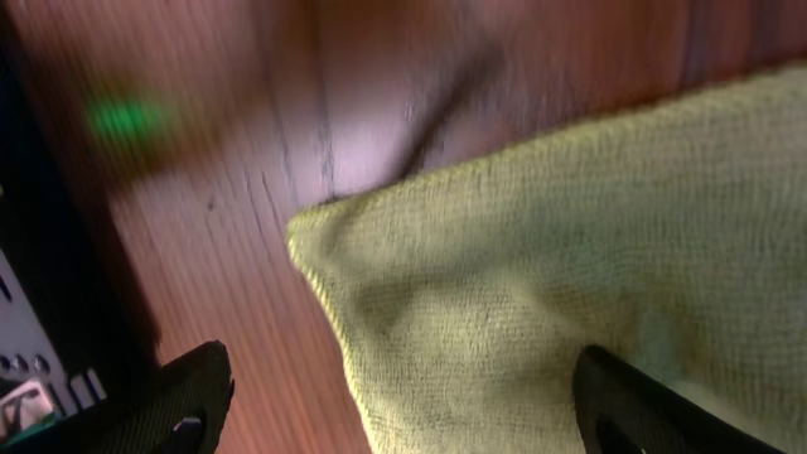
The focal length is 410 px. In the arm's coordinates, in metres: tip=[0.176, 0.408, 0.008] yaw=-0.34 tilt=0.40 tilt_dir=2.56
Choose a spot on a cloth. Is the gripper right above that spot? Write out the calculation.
Cloth: at (612, 237)
Going straight down, the gripper lands at: (428, 328)
Gap right in the picture ≈ 0.041 m
Gap up in the picture ≈ 0.034 m
Picture right, in the arm's axes = (cos(yaw), sin(yaw)) = (cos(-0.34), sin(-0.34)) = (0.943, -0.333)
Picture up, in the arm's axes = (-sin(yaw), cos(yaw)) = (0.333, 0.943)
Move = gap right * picture right + gap up * picture up = 0.041 * (0.943, -0.333) + 0.034 * (0.333, 0.943) = (0.050, 0.018) m
New position = tip + move = (0.176, 0.408) + (0.050, 0.018) = (0.226, 0.426) m
Distance to move = sqrt(0.050^2 + 0.018^2) = 0.053 m
Lined up (within 0.02 m)? 0.053 >= 0.02, so no
